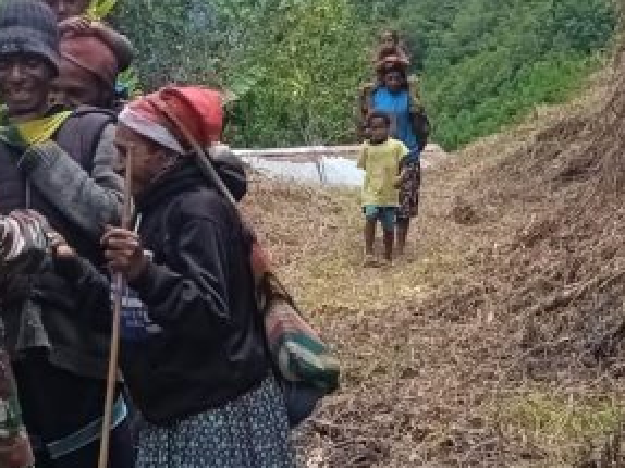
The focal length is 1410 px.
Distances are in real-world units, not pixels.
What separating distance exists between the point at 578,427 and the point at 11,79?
2693 mm

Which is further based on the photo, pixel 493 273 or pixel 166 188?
pixel 493 273

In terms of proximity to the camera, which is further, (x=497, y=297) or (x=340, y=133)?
(x=340, y=133)

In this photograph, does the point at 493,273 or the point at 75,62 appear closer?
the point at 75,62

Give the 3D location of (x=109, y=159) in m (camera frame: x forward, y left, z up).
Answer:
(3.31, 0.48, 0.17)

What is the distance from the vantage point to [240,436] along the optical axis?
3.00m

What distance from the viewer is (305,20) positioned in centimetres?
2525

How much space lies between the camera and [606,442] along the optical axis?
4422 millimetres

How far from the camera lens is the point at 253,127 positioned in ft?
76.7

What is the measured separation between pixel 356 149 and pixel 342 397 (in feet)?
38.6

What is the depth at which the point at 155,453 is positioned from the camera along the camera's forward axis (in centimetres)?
305

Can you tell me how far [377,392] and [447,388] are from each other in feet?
0.95

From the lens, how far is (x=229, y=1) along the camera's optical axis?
20360mm

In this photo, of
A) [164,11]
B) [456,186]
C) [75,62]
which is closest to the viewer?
[75,62]

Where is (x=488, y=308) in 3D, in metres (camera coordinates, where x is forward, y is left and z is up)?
(7.14, -0.88, -0.37)

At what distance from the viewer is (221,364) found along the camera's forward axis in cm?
297

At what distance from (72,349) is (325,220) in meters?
9.16

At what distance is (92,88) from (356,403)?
2.57m

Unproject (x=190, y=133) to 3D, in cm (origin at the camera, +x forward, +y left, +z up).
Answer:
(302, 26, 21)

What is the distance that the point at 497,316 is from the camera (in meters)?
6.94

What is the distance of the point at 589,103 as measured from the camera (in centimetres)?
1380

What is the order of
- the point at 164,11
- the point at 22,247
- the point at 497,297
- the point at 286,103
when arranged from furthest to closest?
1. the point at 286,103
2. the point at 164,11
3. the point at 497,297
4. the point at 22,247

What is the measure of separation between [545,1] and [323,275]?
17995mm
